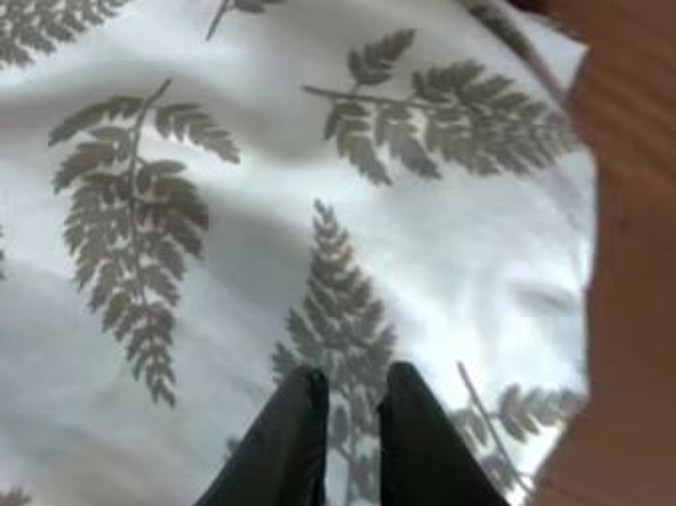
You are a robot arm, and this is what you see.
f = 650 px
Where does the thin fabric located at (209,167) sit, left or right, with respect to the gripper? Left, that's it.
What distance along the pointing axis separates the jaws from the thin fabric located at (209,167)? The thin fabric located at (209,167) is 0.110 m ahead.
